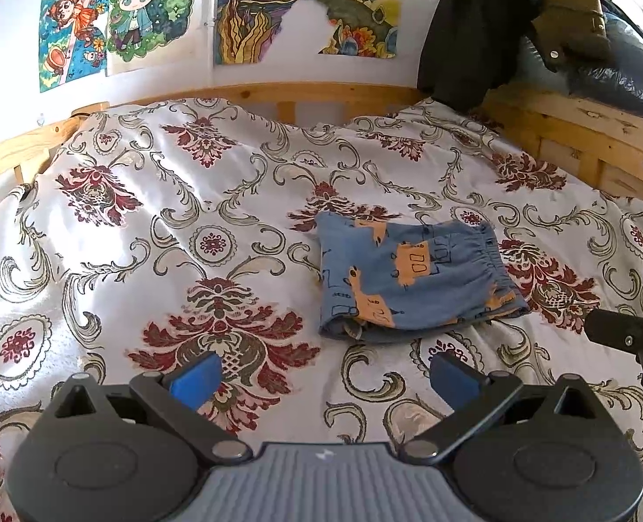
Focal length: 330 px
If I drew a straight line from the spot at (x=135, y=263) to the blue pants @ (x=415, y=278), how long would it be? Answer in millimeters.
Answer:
approximately 288 mm
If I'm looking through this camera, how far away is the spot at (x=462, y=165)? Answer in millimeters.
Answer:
approximately 554 mm
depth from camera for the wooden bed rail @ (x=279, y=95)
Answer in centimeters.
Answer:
approximately 72.7 cm
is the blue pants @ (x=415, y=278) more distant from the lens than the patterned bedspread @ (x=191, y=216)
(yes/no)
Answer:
no
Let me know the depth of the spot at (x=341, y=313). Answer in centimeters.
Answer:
approximately 26.0 cm
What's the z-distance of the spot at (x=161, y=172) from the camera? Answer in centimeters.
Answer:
approximately 43.4 cm
